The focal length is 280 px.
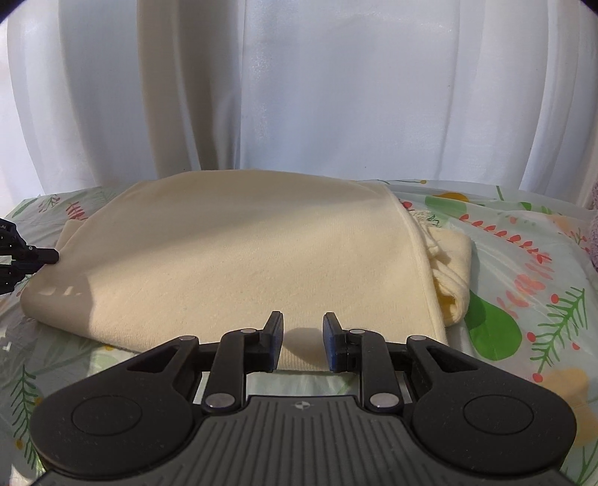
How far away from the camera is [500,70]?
0.275m

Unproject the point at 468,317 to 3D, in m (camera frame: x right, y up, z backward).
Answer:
(0.136, -0.052, -0.195)

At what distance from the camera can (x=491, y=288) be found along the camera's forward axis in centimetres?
21.5

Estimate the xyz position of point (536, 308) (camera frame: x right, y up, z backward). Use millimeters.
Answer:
(214, -50, -185)

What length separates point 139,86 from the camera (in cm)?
31.8

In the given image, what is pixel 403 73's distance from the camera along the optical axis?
12.61 inches

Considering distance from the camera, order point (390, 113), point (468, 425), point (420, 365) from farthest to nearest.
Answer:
point (390, 113) > point (420, 365) > point (468, 425)

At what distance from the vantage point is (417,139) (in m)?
0.389

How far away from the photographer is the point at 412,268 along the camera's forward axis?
202 mm

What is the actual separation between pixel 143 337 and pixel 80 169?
0.473 metres

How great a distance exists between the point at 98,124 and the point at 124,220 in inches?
9.67

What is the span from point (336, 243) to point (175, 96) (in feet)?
1.090

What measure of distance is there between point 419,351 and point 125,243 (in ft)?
0.936

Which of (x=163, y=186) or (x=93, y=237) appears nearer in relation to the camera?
(x=93, y=237)

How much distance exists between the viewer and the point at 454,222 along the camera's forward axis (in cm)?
29.2

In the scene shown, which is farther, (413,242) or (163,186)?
(163,186)

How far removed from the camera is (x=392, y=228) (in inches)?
9.71

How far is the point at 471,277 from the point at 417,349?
19.4cm

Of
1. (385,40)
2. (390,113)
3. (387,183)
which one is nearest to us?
(385,40)

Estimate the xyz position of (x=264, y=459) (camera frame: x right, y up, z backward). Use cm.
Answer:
(-0.7, -3.7, -4.0)

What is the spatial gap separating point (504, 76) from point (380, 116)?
0.226 m

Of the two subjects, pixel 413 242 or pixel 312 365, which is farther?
pixel 413 242

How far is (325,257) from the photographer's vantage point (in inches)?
9.11
